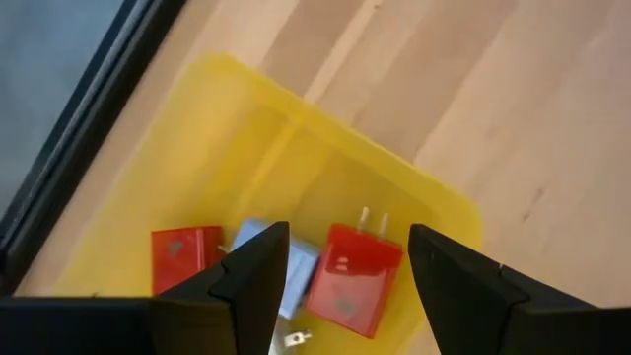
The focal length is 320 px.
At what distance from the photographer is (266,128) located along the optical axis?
245 mm

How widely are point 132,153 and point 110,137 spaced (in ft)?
0.10

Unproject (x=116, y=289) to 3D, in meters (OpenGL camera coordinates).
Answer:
(-0.164, -0.088, -0.257)

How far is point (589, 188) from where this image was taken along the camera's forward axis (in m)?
0.18

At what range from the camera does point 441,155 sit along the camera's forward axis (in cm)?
20.8

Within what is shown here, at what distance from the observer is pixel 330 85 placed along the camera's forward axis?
235 mm

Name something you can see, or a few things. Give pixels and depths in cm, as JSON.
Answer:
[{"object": "pale lilac block", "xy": [295, 276], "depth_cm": 19.4}, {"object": "yellow tray", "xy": [395, 187], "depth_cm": 21.4}, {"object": "red plug-in block", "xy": [352, 279], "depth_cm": 18.6}]

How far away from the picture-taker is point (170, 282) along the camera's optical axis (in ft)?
0.72

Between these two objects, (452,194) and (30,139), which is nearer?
(452,194)

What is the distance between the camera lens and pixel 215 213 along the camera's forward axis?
249mm

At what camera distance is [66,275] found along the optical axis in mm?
279

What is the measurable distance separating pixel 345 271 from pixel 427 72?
0.14m

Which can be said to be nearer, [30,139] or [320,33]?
[320,33]

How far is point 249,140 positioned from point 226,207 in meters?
0.06

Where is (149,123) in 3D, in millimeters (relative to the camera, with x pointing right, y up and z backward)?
(-147, 50, -277)

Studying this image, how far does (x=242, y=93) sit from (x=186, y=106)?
4.9 centimetres

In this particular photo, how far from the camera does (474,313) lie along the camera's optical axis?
6.8 centimetres

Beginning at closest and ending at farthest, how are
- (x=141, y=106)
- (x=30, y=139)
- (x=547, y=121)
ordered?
(x=547, y=121) < (x=141, y=106) < (x=30, y=139)
